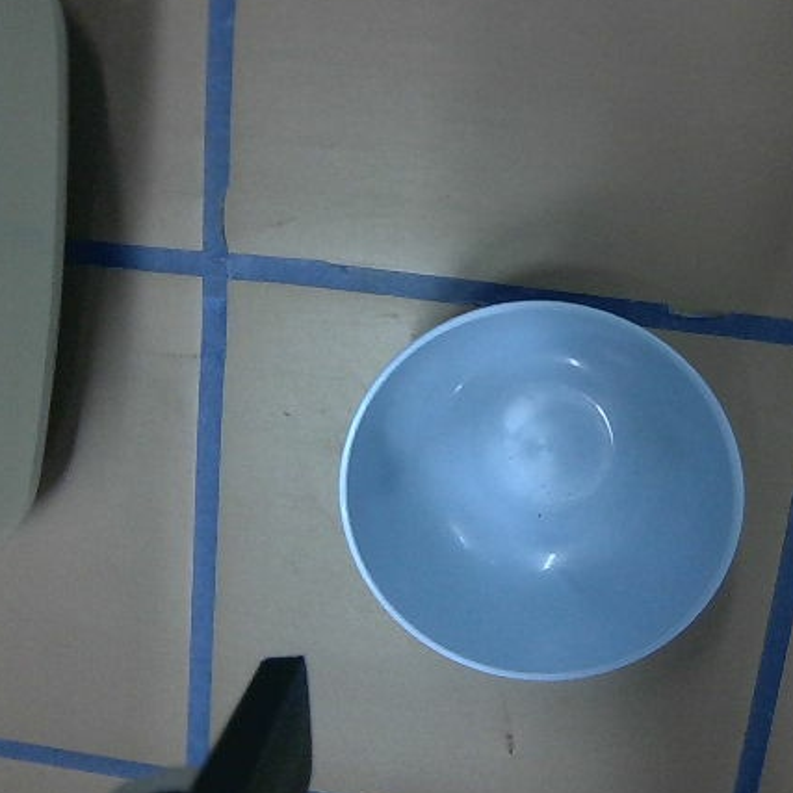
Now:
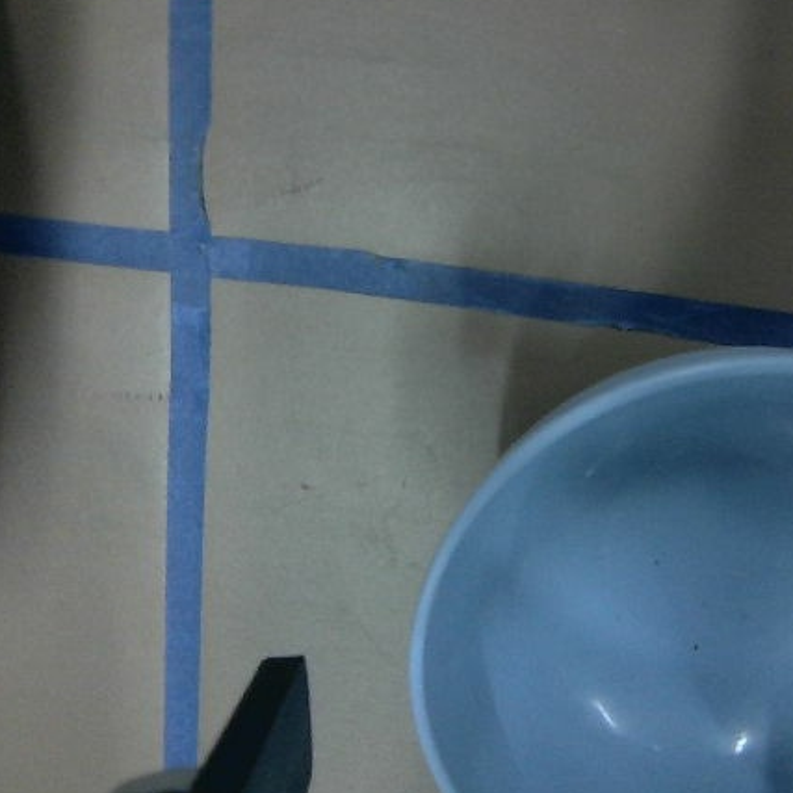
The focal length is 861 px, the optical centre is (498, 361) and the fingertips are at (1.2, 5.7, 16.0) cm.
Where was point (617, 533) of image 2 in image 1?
[478, 434]
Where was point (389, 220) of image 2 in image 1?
[336, 241]
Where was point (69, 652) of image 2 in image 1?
[130, 533]
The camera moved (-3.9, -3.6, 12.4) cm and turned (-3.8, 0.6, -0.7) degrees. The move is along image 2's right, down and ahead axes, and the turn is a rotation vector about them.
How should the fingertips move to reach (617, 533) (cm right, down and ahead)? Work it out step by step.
In image 1: (478, 434)
Lens distortion: small
Corrected for the turn = (478, 434) rotated by (3.8, -0.6, 0.7) degrees = (469, 376)
Parallax in y = 376 - 533 = -157 px
Pixels from centre = 376 - 361 = 15 px
Depth = (focal length * move down - pixels from centre * move ahead) / parallax = (861 * (-3.6) - 15 * 12.4) / (-157) = (-3099.6 - 186) / (-157) = -3285.6 / (-157) = 20.9 cm
Right of the camera = (x - centre x) * depth / focal length = (617 - 498) * 20.9 / 861 = 2.9 cm
Down from the camera = (y - centre y) * depth / focal length = (533 - 361) * 20.9 / 861 = 4.2 cm
From the fingertips = (right, down, depth) - fingertips = (2.9, 4.2, 20.9) - (1.2, 5.7, 16.0) = (1.7, -1.5, 4.9) cm
Between the fingers? no
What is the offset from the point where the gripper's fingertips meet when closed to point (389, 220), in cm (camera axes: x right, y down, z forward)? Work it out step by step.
In image 1: (336, 241)
Lens distortion: small
Corrected for the turn = (336, 241) rotated by (3.8, -0.6, 0.7) degrees = (327, 180)
Parallax in x = 327 - 389 = -62 px
Pixels from centre = 327 - 498 = -171 px
Depth = (focal length * move right - pixels from centre * move ahead) / parallax = (861 * (-3.9) - (-171) * 12.4) / (-62) = (-3357.9 - (-2120.4)) / (-62) = -1237.5 / (-62) = 20.0 cm
Right of the camera = (x - centre x) * depth / focal length = (389 - 498) * 20.0 / 861 = -2.5 cm
Down from the camera = (y - centre y) * depth / focal length = (220 - 361) * 20.0 / 861 = -3.3 cm
From the fingertips = (right, down, depth) - fingertips = (-2.5, -3.3, 20.0) - (1.2, 5.7, 16.0) = (-3.7, -9.0, 4.0) cm
Between the fingers? no
